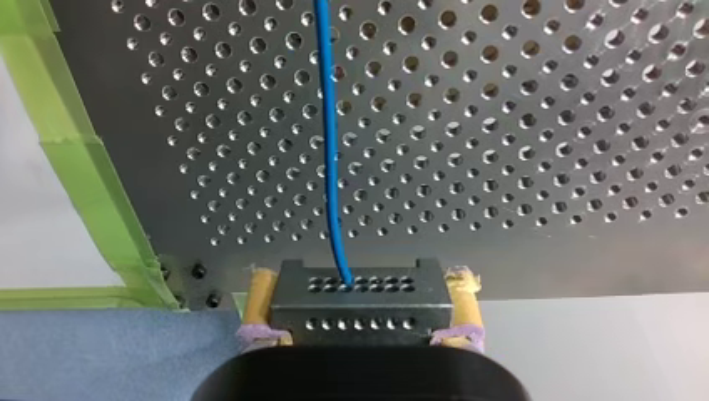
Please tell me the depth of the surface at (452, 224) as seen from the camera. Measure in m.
0.326

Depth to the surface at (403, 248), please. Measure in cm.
34.3

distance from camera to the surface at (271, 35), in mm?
268

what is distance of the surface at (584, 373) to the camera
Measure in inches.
15.8

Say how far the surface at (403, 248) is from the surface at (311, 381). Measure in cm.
26.5

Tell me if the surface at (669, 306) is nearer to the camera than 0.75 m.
yes

